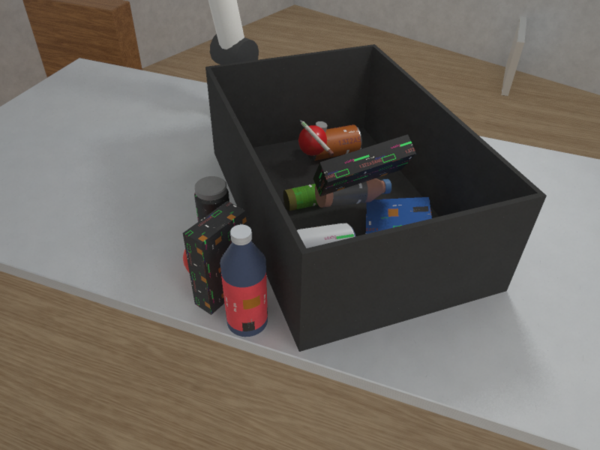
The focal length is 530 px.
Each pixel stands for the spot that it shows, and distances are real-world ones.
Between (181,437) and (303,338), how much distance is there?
3.294 feet

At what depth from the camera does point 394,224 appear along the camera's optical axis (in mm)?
1012

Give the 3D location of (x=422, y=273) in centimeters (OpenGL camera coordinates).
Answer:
(19.2, -7.6, -82.9)

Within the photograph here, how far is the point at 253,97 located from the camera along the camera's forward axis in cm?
120.0

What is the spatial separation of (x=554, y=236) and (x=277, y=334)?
23.88 inches

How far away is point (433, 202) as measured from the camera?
3.656 ft

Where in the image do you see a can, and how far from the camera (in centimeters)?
(341, 142), 122.1 centimeters

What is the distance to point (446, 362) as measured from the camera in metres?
0.840

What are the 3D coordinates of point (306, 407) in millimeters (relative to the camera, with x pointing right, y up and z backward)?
(21, -593, -1716)

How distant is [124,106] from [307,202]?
0.655 meters

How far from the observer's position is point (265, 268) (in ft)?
2.626

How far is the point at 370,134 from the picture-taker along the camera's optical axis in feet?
4.392

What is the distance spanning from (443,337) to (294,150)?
23.68 inches

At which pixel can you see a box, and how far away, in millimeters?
[209,253], 819 millimeters

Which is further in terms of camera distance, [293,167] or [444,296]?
[293,167]

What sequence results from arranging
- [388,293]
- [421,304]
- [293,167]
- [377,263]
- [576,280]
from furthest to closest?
[293,167] > [576,280] > [421,304] > [388,293] > [377,263]

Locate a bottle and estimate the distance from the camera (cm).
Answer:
(355, 193), 103.4 cm

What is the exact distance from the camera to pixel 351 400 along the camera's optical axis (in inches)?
68.47

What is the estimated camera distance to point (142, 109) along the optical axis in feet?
4.656

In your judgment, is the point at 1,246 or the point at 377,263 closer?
the point at 377,263
